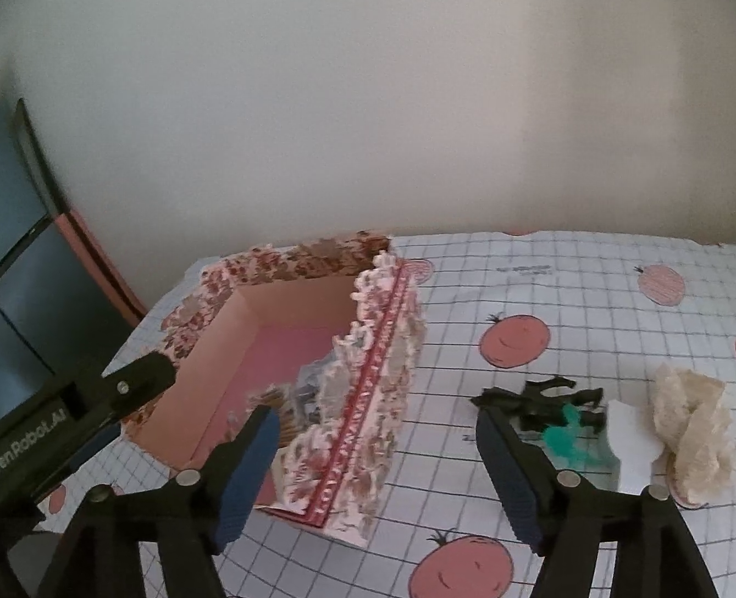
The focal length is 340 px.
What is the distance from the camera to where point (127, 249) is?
1044mm

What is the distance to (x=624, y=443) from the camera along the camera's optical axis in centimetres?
17.1

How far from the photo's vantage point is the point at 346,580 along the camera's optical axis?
18.4 cm

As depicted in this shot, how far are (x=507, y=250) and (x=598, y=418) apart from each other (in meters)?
0.258

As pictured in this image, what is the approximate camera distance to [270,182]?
1.993 feet

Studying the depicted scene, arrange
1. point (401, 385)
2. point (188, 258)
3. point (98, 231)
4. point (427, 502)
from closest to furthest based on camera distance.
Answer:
1. point (427, 502)
2. point (401, 385)
3. point (188, 258)
4. point (98, 231)

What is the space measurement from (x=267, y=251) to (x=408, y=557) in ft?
1.031

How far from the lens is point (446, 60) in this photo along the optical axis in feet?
1.172

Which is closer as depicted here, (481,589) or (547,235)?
(481,589)

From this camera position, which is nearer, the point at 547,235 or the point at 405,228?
the point at 547,235

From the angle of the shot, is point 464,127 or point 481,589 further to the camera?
point 464,127

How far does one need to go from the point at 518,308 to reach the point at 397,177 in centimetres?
29.1

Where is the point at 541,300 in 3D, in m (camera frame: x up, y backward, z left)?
(0.000, -0.326, -0.184)

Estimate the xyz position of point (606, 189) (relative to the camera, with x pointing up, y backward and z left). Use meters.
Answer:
(0.164, -0.380, -0.339)

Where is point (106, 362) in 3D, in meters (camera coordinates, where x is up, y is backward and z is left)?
(-0.259, -1.150, 1.162)

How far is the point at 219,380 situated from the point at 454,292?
29.5 cm

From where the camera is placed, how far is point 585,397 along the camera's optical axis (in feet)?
0.691

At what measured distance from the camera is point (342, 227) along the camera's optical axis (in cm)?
62.0

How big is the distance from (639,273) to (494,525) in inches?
12.51

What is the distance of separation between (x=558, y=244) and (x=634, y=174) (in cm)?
17.3

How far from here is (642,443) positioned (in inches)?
6.45

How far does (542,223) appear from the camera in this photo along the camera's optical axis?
0.461 metres

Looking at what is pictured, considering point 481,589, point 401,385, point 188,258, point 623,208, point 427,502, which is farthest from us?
point 188,258
